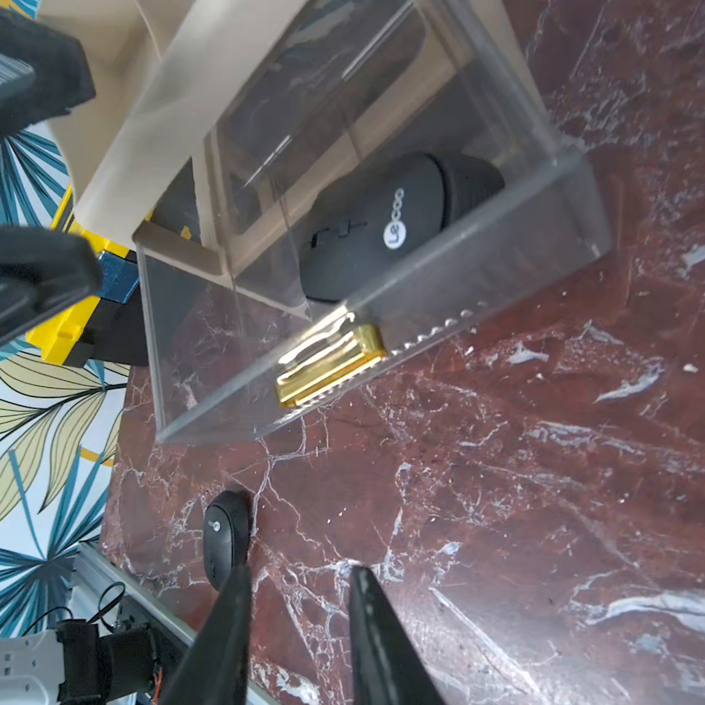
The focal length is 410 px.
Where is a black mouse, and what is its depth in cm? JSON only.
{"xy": [388, 206], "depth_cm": 15.6}
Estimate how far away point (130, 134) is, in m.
0.19
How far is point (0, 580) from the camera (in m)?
0.67
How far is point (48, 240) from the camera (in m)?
0.09
